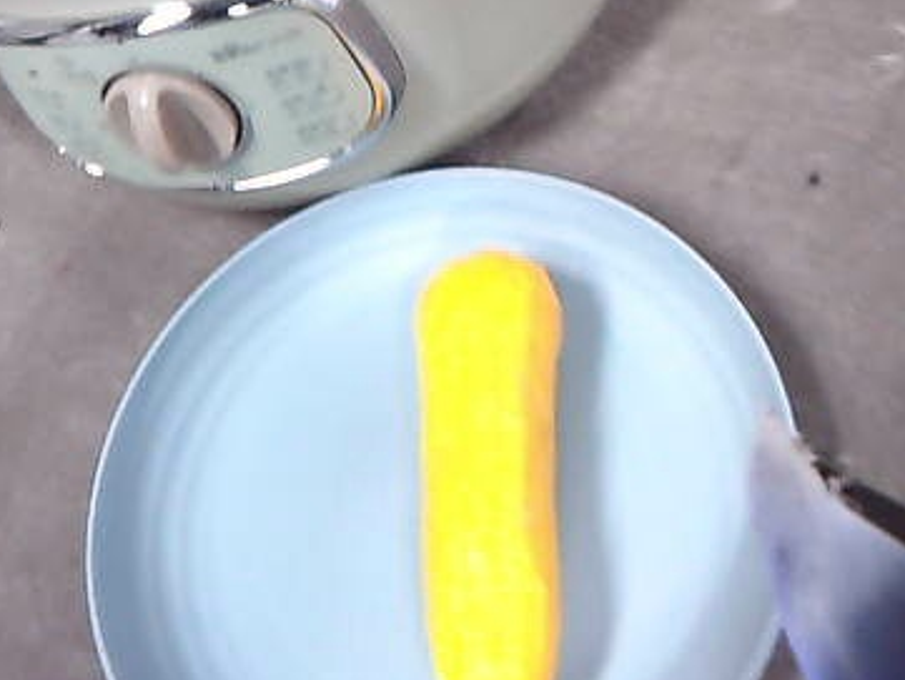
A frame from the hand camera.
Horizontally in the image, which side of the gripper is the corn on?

right

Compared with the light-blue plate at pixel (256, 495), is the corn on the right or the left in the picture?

right

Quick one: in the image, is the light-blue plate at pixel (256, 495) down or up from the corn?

down

